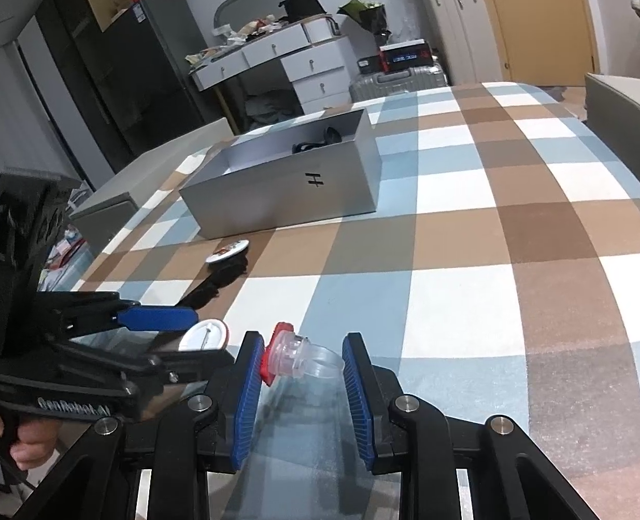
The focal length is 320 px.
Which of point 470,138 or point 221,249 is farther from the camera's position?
point 470,138

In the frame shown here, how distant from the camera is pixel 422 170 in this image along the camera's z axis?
29.0cm

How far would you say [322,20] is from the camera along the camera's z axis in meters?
1.390

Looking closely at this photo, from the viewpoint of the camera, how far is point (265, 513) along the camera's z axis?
0.108 m

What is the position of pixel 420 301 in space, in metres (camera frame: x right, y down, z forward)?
(0.058, 0.024, 0.176)

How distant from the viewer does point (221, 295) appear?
0.800 feet

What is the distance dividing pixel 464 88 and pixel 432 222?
1.344ft

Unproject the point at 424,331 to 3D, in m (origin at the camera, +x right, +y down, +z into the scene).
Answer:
(0.055, 0.037, 0.160)

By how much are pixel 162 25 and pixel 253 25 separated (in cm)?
65.4

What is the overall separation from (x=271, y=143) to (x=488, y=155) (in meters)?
0.232

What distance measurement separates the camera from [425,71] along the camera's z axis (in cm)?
120.3

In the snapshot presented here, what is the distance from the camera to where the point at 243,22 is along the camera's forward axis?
1720mm

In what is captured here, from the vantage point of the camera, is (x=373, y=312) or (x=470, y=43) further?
(x=470, y=43)

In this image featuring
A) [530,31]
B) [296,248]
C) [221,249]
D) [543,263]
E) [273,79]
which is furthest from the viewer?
[273,79]

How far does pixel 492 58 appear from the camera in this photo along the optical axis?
120.3cm

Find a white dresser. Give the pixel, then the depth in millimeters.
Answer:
(295, 64), 1548 millimeters

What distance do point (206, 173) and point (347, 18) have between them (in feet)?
6.373

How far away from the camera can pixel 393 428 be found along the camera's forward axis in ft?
0.238
